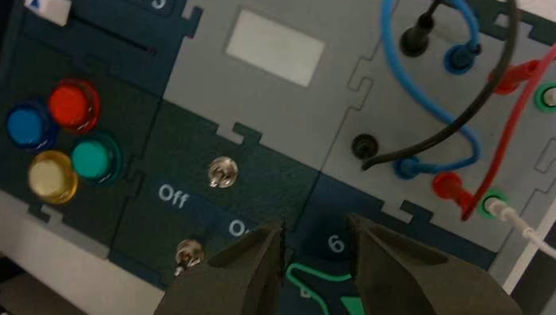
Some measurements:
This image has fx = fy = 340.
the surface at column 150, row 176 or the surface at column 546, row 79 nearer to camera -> the surface at column 546, row 79
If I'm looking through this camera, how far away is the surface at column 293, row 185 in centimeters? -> 18.4 centimetres
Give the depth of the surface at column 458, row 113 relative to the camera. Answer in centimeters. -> 16.2 centimetres
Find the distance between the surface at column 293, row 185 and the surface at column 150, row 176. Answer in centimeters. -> 8.5 centimetres
